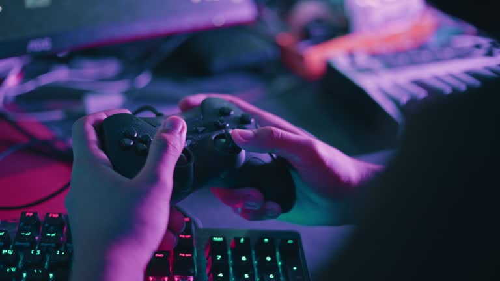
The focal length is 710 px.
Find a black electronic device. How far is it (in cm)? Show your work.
Location: (200, 152)
Edge pixels: (101, 131), (290, 173)
Apparent size = √((290 - 101)² + (173 - 131)²) = 194 px
Physical size ≈ 14.0 cm
Distance = focal length × physical size / apparent size = 710 × 14.0 / 194 = 51.2 cm
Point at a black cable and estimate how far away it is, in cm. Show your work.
Location: (148, 109)
Edge pixels: (135, 109), (163, 114)
Apparent size = √((163 - 135)² + (114 - 109)²) = 28 px
Physical size ≈ 2.2 cm
Distance = focal length × physical size / apparent size = 710 × 2.2 / 28 = 55.8 cm
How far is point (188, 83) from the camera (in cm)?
67.7
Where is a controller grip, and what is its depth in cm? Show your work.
Location: (266, 179)
Edge pixels: (239, 167), (295, 192)
Apparent size = √((295 - 239)² + (192 - 167)²) = 61 px
Physical size ≈ 4.5 cm
Distance = focal length × physical size / apparent size = 710 × 4.5 / 61 = 52.4 cm
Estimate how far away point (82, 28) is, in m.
0.58
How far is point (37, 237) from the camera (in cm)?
48.4
